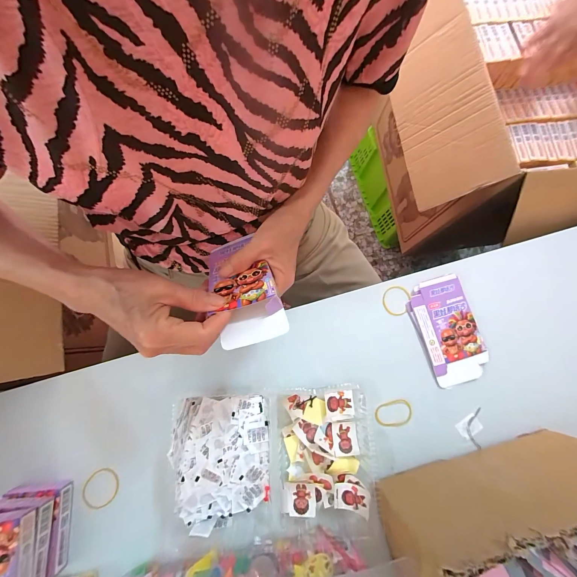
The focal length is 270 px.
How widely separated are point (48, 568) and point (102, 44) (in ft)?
1.65

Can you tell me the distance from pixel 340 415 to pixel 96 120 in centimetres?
38.3

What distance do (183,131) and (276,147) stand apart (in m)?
0.08

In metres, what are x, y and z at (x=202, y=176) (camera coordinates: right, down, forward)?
(-0.082, -0.108, 0.264)

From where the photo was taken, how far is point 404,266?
1.13m

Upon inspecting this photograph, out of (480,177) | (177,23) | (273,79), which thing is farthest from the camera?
(480,177)

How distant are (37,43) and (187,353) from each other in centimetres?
23.0

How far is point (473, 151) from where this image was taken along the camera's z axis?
51.9 cm

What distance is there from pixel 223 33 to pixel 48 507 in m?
0.49

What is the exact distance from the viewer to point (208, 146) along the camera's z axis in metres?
0.24

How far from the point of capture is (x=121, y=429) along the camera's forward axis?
1.176 feet

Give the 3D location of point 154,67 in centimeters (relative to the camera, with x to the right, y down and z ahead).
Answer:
(-8.9, -14.7, 18.2)

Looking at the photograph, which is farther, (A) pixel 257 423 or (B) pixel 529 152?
(B) pixel 529 152

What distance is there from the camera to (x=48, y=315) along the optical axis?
383 mm

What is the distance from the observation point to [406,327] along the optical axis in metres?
0.40

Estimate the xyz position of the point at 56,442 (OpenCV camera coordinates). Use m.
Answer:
(-0.306, 0.202, 0.361)

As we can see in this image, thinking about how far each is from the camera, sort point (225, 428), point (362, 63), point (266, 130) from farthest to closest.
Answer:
point (225, 428) > point (362, 63) > point (266, 130)

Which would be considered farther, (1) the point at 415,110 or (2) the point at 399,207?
(2) the point at 399,207

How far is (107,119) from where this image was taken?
0.19m

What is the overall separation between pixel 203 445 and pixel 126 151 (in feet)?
1.03

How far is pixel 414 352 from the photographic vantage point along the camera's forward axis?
393 mm

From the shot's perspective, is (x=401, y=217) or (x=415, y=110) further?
(x=401, y=217)

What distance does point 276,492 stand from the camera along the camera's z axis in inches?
13.48
